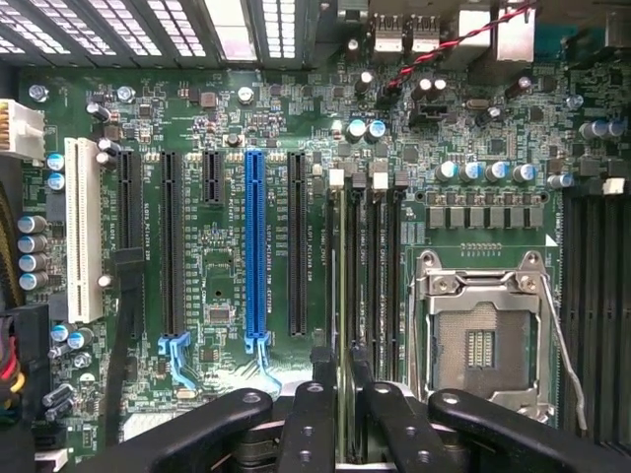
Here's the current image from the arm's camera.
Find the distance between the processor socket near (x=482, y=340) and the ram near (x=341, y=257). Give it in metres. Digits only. 0.086
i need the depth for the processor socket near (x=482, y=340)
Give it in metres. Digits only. 0.201
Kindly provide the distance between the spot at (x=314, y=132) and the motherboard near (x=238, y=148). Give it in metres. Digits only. 0.039
